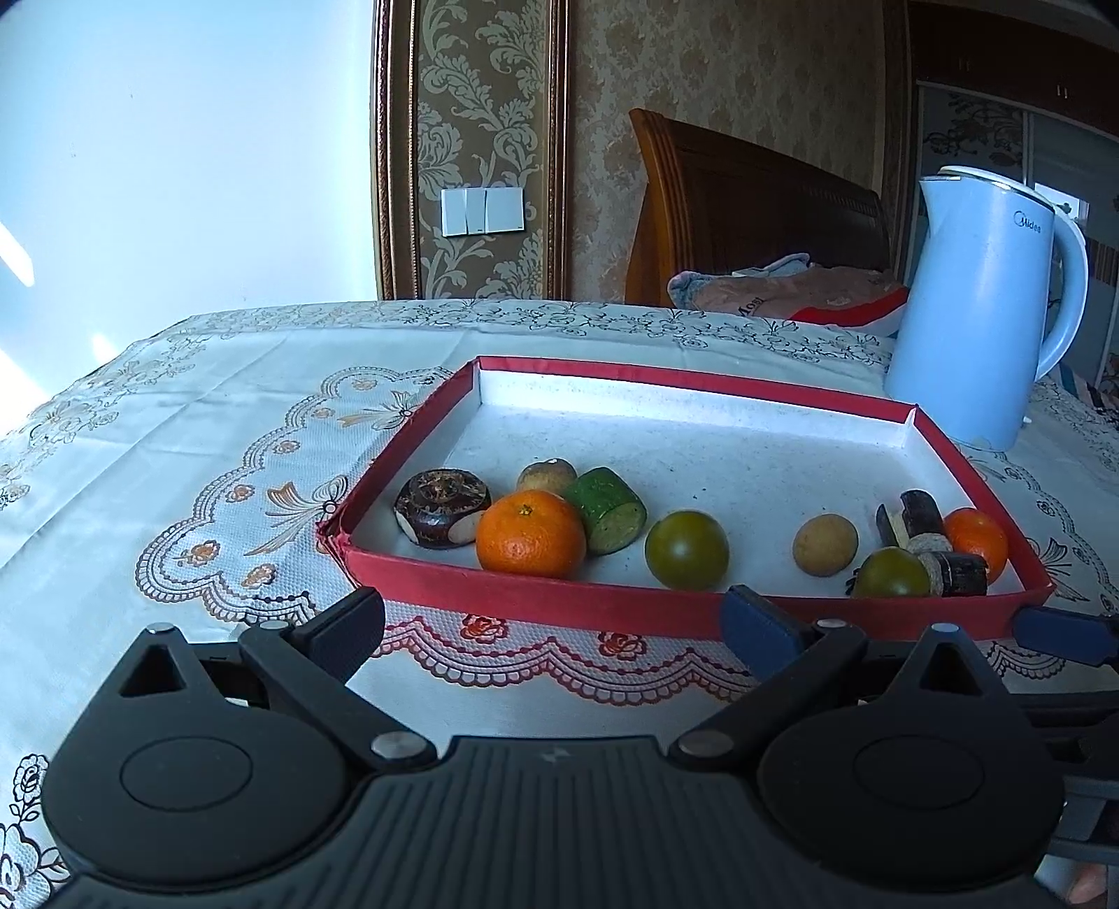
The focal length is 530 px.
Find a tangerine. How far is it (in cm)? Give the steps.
Location: (530, 531)
Endpoints: (478, 526), (585, 537)
Span in pixels = sqrt((585 - 478)^2 + (537 - 526)^2) = 108 px
Real span ≈ 4.2 cm
Distance = focal length * real span / span in pixels = 530 * 4.2 / 108 = 20.6 cm
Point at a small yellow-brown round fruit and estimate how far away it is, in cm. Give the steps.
Location: (553, 475)
Endpoints: (521, 473), (576, 478)
Span in pixels = sqrt((576 - 521)^2 + (478 - 473)^2) = 55 px
Real span ≈ 2.5 cm
Distance = focal length * real span / span in pixels = 530 * 2.5 / 55 = 24.1 cm
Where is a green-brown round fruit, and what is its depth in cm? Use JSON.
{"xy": [685, 544], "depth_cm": 19.7}
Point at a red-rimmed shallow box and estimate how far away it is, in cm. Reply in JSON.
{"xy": [752, 452], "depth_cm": 30.4}
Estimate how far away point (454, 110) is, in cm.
76.7
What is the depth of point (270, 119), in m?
0.625
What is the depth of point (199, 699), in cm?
5.8
